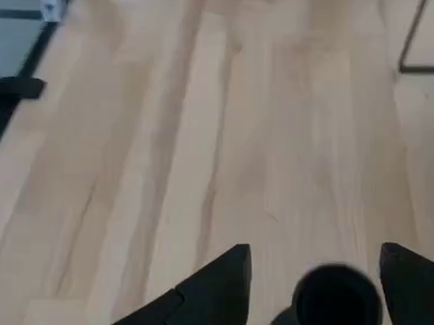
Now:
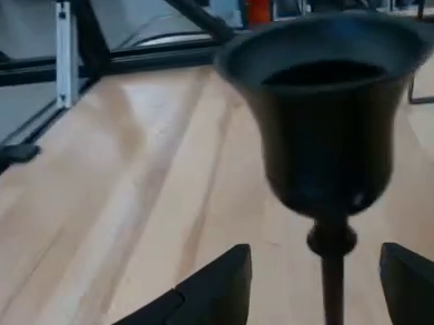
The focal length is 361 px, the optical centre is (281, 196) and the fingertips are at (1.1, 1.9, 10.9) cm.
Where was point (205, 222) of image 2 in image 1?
[215, 197]
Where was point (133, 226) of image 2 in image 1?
[156, 192]
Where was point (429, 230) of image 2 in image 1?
[390, 221]
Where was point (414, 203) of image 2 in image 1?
[383, 190]
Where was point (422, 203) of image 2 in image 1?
[389, 190]
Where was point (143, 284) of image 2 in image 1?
[172, 257]
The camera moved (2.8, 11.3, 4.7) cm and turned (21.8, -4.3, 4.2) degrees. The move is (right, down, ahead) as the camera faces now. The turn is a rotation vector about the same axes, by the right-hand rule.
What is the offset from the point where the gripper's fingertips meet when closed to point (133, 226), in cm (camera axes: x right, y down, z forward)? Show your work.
Match in image 1: (156, 192)
Lens distortion: small
With the camera's turn undone = (156, 192) rotated by (-21.8, 4.3, -4.2) degrees = (183, 343)
Shift in y = 343 - 226 = 117 px
Pixels from centre = 343 - 196 = 147 px
Depth = (focal length * move down - pixels from centre * move ahead) / shift = (361 * 11.3 - 147 * 4.7) / 117 = (4079.3 - 690.9) / 117 = 3388.4 / 117 = 29.0 cm
Right of the camera = (x - centre x) * depth / focal length = (133 - 281) * 29.0 / 361 = -11.9 cm
Down from the camera = (y - centre y) * depth / focal length = (226 - 196) * 29.0 / 361 = 2.4 cm
From the fingertips = (right, down, depth) - fingertips = (-11.9, 2.4, 29.0) - (1.1, 1.9, 10.9) = (-13.0, 0.5, 18.1) cm
If I closed now, would that point be between the fingertips? no
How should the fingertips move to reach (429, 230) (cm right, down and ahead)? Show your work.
Match in image 1: (390, 221)
Lens distortion: small
With the camera's turn undone = (390, 221) rotated by (-21.8, 4.3, -4.2) degrees = (441, 362)
Shift in y = 362 - 230 = 132 px
Pixels from centre = 362 - 196 = 166 px
Depth = (focal length * move down - pixels from centre * move ahead) / shift = (361 * 11.3 - 166 * 4.7) / 132 = (4079.3 - 780.2) / 132 = 3299.1 / 132 = 25.0 cm
Right of the camera = (x - centre x) * depth / focal length = (429 - 281) * 25.0 / 361 = 10.2 cm
Down from the camera = (y - centre y) * depth / focal length = (230 - 196) * 25.0 / 361 = 2.4 cm
From the fingertips = (right, down, depth) - fingertips = (10.2, 2.4, 25.0) - (1.1, 1.9, 10.9) = (9.1, 0.5, 14.1) cm
If I closed now, would that point be between the fingertips? no
